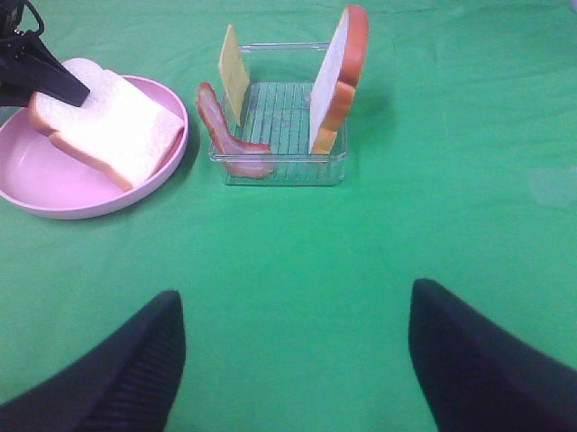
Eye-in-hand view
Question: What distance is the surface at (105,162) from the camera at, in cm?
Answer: Its depth is about 45.4 cm.

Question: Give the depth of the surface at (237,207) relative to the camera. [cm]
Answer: It's 44.8 cm away.

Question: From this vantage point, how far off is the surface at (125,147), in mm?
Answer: Its depth is about 472 mm.

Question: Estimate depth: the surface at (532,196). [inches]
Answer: 17.1 in or so.

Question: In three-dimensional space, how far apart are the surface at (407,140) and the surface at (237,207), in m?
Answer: 0.199 m

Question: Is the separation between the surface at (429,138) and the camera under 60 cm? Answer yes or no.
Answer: Yes.

